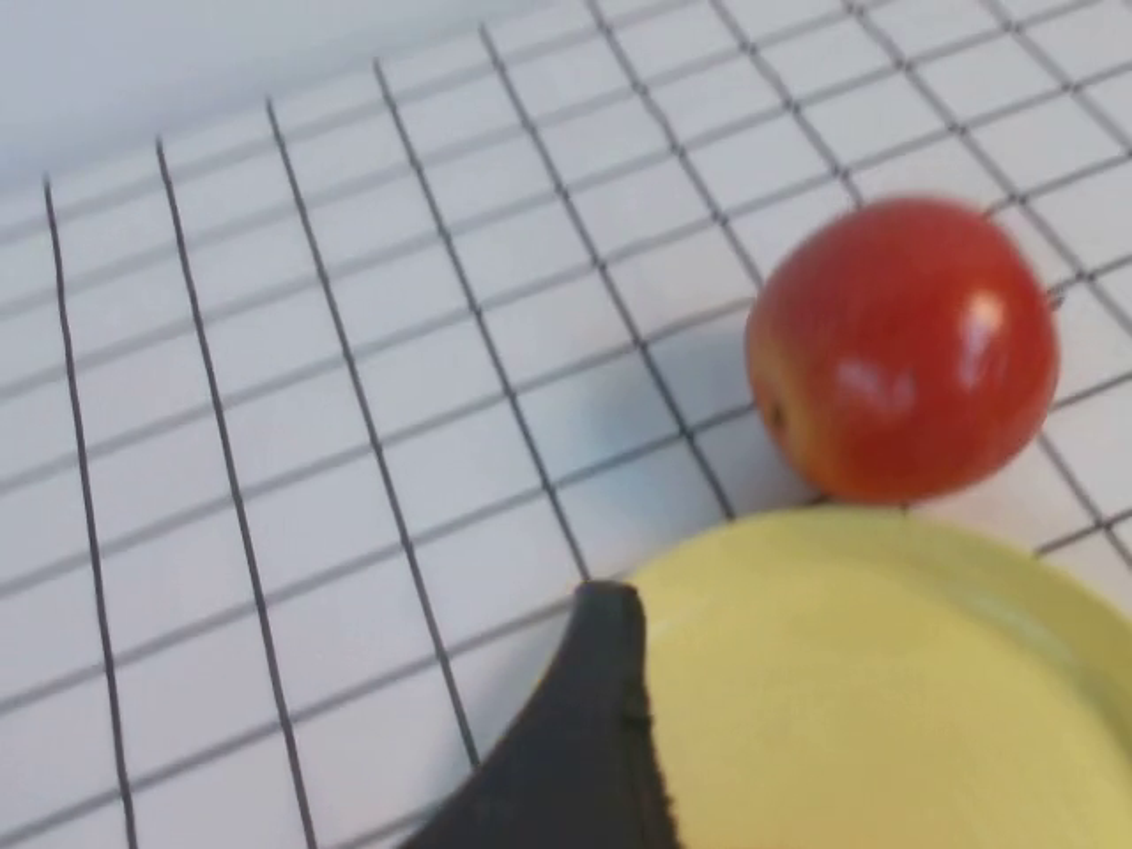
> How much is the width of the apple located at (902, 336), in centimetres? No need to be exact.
The apple located at (902, 336) is approximately 8 centimetres in width.
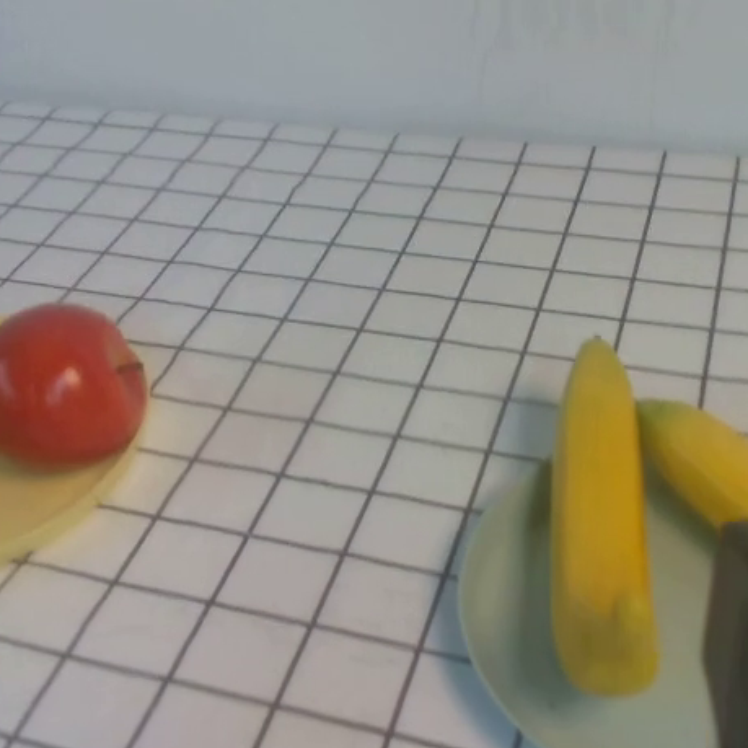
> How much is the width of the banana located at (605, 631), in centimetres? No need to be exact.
The banana located at (605, 631) is approximately 4 centimetres in width.
